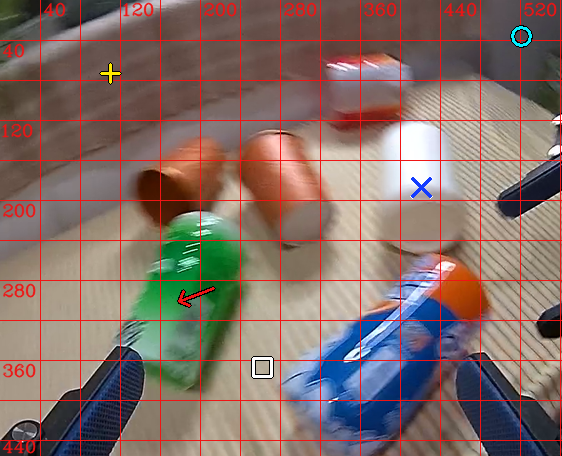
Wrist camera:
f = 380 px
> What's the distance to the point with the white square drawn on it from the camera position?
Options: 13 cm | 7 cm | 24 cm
24 cm
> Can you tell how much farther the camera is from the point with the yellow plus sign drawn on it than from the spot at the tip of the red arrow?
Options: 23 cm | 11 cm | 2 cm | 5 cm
11 cm
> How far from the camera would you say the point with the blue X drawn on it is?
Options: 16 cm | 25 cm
25 cm
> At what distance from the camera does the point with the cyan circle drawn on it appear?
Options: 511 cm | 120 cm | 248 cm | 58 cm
58 cm
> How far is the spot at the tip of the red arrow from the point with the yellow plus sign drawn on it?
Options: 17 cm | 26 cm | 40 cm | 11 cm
26 cm
